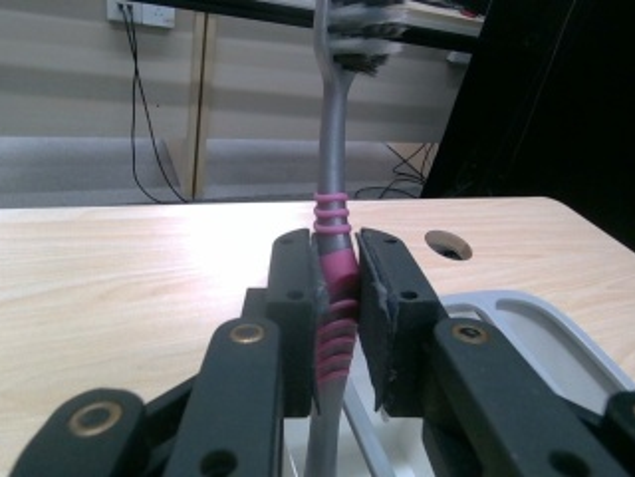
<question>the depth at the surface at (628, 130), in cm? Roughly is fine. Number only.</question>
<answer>112</answer>
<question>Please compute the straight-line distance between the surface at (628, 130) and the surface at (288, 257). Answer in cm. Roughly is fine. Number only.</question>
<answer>132</answer>
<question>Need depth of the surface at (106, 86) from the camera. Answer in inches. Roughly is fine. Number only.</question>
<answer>47</answer>
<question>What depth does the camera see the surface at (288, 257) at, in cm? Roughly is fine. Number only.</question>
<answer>9</answer>
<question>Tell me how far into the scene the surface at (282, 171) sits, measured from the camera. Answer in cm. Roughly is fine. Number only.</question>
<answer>179</answer>
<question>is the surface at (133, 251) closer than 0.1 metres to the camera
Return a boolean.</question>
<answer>False</answer>
